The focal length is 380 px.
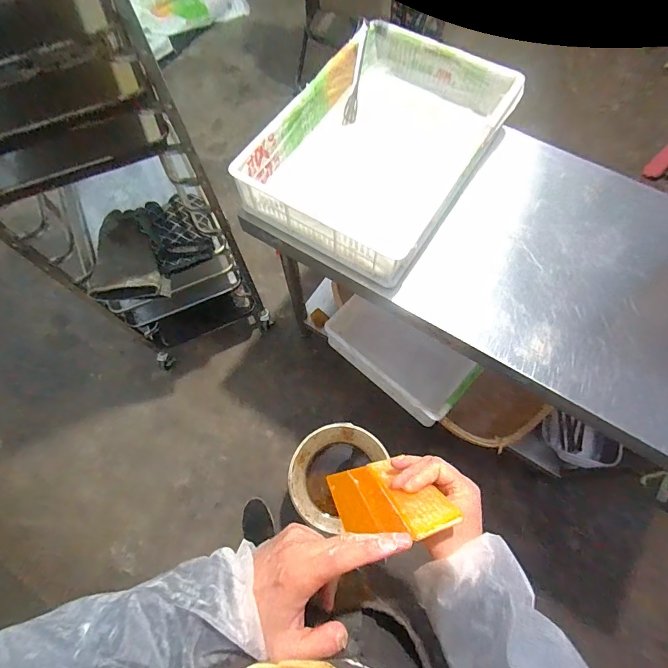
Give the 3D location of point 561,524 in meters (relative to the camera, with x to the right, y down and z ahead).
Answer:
(0.828, 0.696, 1.378)

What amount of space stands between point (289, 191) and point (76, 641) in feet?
2.521

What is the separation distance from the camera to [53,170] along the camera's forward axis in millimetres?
707

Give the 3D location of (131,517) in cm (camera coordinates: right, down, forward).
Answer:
(-74.3, 67.4, 138.5)

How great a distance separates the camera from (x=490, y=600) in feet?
1.159

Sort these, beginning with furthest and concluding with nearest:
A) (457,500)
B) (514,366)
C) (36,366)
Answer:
1. (36,366)
2. (514,366)
3. (457,500)

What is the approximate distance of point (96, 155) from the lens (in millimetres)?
726

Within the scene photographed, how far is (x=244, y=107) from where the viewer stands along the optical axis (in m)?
2.194

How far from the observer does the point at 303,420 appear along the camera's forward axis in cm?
150.6

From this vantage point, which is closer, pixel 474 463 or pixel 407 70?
pixel 407 70

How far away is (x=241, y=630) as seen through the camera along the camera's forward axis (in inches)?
12.49

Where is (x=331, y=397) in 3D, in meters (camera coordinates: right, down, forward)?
(-0.012, 0.254, 1.513)

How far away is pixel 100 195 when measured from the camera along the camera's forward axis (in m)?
1.246

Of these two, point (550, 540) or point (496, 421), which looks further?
point (550, 540)

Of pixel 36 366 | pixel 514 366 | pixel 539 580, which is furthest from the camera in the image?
pixel 36 366

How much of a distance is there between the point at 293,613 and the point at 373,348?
0.894 m

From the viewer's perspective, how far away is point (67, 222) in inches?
40.59

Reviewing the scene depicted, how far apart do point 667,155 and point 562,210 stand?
154.5cm

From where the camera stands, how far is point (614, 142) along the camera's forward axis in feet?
6.479

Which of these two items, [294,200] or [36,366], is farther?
[36,366]

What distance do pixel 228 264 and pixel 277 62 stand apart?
1.719m

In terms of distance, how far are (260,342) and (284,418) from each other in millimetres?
337

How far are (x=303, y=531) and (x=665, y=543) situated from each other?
5.231 ft
